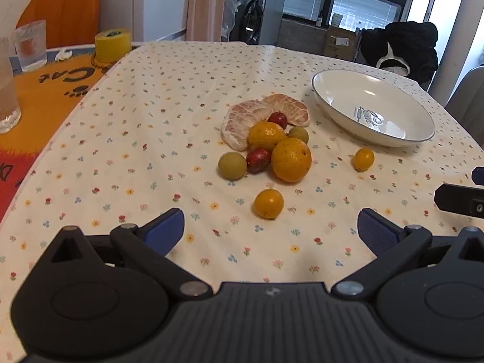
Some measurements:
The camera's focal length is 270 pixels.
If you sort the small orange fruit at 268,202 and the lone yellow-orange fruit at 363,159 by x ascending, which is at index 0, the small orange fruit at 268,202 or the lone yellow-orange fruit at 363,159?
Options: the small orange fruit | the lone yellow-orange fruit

the small orange fruit

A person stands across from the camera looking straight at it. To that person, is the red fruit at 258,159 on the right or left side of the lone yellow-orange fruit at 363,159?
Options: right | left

right

